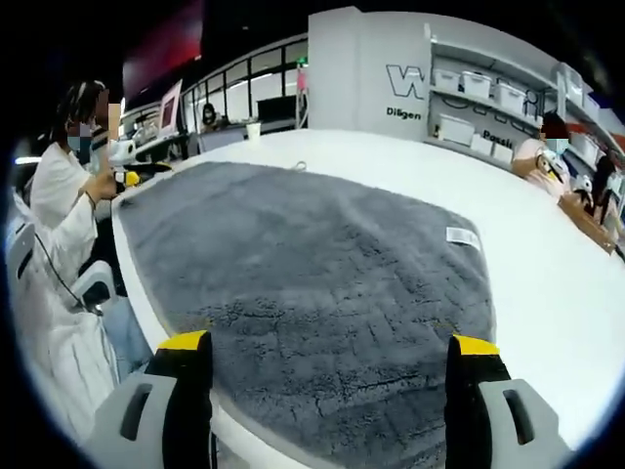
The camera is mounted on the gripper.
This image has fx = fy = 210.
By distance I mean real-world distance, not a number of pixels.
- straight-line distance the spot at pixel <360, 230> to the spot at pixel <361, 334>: 12.3 cm
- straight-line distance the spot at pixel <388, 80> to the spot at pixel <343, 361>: 295.7 cm
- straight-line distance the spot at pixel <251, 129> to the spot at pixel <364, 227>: 91.5 cm
